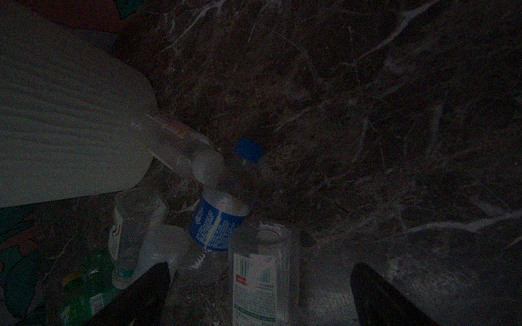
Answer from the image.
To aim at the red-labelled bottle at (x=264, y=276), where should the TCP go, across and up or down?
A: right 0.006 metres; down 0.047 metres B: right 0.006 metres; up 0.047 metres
A
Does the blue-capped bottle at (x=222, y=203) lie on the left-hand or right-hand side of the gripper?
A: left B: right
A
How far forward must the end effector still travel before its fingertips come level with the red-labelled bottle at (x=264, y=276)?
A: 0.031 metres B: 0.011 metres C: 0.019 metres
A
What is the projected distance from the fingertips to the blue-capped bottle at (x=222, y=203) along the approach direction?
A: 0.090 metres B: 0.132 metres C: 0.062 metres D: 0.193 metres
A
